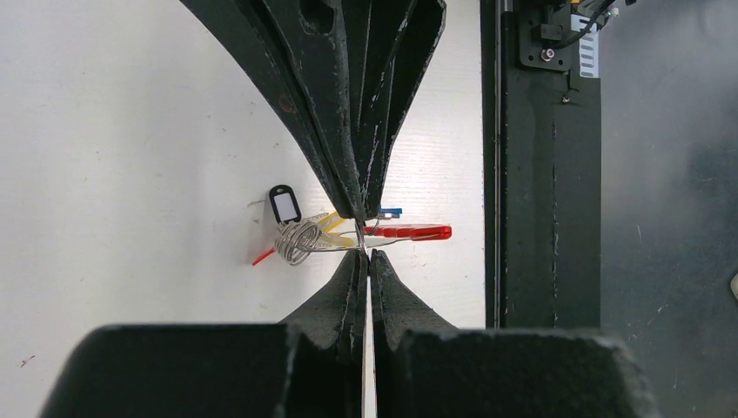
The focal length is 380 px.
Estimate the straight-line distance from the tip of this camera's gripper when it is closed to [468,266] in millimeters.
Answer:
271

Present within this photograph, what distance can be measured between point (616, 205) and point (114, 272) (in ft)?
1.74

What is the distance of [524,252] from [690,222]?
0.25 metres

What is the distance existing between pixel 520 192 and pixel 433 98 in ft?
0.46

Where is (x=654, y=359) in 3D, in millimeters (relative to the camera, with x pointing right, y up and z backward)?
(349, -183, -465)

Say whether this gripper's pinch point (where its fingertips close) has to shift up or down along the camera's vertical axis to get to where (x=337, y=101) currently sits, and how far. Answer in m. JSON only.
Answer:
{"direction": "up", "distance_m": 0.049}

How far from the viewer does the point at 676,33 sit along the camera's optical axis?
1.573 feet

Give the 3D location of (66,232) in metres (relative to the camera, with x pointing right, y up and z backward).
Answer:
(-0.251, -0.017, -0.304)

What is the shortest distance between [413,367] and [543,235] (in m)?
0.43

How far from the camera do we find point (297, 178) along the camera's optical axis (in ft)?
1.16

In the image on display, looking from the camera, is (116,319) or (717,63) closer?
(116,319)

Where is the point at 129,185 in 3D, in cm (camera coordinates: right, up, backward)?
(-20.7, 2.3, -31.7)

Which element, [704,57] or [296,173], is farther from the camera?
[704,57]

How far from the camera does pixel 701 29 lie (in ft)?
1.61

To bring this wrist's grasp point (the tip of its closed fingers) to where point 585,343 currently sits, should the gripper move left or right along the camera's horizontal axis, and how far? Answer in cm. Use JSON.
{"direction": "right", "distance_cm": 2.0}

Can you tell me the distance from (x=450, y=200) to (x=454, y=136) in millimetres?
68

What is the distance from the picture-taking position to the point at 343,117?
0.11 m

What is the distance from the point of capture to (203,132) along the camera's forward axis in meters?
0.33

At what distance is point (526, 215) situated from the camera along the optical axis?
41.8 centimetres

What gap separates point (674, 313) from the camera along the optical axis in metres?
0.47

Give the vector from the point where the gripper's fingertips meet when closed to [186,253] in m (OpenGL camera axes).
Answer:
(-0.162, -0.018, -0.179)

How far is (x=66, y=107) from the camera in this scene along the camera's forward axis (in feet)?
1.00

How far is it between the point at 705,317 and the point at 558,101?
13.81 inches

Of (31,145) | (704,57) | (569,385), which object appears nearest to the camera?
(569,385)

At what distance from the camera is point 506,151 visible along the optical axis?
413 millimetres

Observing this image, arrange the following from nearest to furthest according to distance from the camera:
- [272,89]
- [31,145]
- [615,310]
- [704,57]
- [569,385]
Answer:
[569,385]
[272,89]
[31,145]
[615,310]
[704,57]
